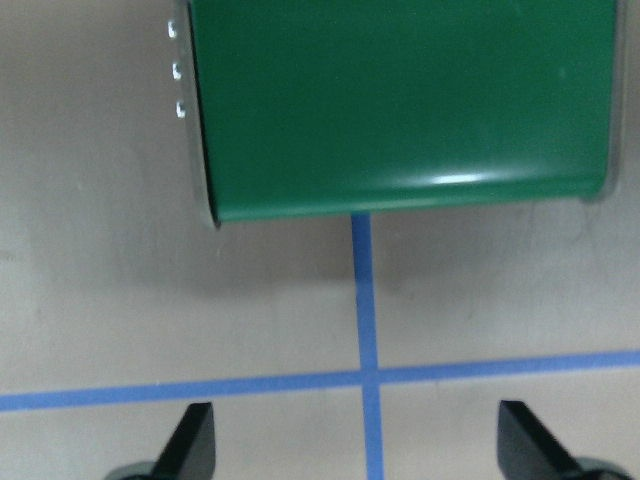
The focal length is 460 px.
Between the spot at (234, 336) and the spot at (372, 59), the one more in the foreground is the spot at (372, 59).
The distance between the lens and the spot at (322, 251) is 246 mm.
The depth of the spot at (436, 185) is 171 mm.
